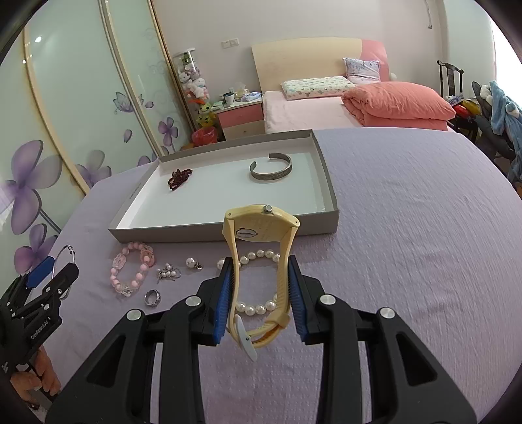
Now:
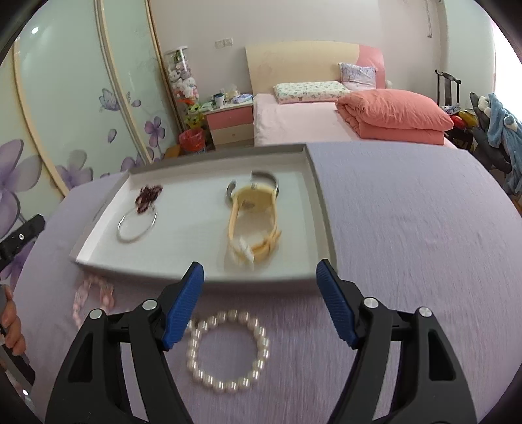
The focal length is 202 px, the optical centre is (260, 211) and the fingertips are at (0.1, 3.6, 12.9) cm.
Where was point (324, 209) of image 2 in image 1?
[328, 176]
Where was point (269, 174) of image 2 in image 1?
[283, 155]
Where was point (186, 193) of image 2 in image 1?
[213, 173]
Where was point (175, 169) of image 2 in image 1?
[202, 155]
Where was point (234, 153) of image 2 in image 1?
[251, 139]
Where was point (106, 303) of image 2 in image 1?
[147, 260]
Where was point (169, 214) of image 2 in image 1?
[200, 190]
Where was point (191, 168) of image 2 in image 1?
[216, 153]
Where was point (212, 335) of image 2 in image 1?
[243, 270]
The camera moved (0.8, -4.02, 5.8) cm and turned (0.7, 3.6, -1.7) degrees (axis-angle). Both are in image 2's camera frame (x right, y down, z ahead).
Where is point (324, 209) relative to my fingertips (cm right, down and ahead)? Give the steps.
In image 1: (328, 176)
Lens distortion: too large to triangulate
Depth ≈ 18.2 cm
Right of the camera ≈ 6.0 cm
Down from the camera ≈ -0.2 cm
From the fingertips = (right, down, depth) − fingertips = (6.0, -0.2, 18.2) − (0.1, 3.6, 12.9) = (5.9, -3.8, 5.3) cm
Between the fingers? no
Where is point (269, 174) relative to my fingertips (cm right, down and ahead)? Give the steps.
In image 1: (283, 155)
Lens distortion: too large to triangulate
Depth ≈ 27.0 cm
Right of the camera ≈ 1.2 cm
Down from the camera ≈ -5.1 cm
From the fingertips = (right, down, depth) − fingertips = (1.2, -5.1, 27.0) − (0.1, 3.6, 12.9) = (1.1, -8.7, 14.1) cm
Between the fingers? no
